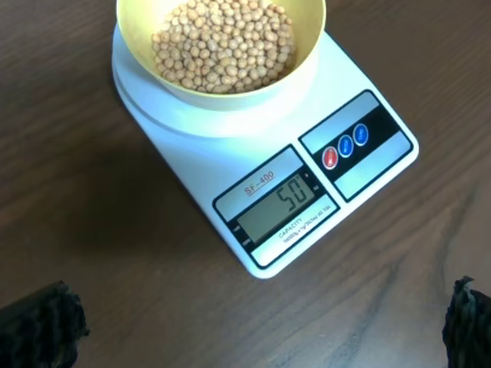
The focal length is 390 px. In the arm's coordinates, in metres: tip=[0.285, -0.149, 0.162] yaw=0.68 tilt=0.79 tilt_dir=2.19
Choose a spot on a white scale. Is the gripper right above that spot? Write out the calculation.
White scale: at (282, 162)
Spot straight below the gripper: (248, 309)
Gap right in the image: about 0.019 m
Gap up in the image: about 0.093 m
Image right, in the arm's axes = (cos(yaw), sin(yaw)) = (cos(0.68), sin(0.68)) = (0.778, 0.629)
Image up, in the arm's axes = (-sin(yaw), cos(yaw)) = (-0.629, 0.778)
Move = gap right * image right + gap up * image up = 0.019 * (0.778, 0.629) + 0.093 * (-0.629, 0.778) = (-0.044, 0.084) m
Goal = tip + move = (0.285, -0.149) + (-0.044, 0.084) = (0.241, -0.065) m
Length of the move = sqrt((-0.044)^2 + 0.084^2) = 0.095 m
Lined up (within 0.02 m)? 0.095 >= 0.02, so no
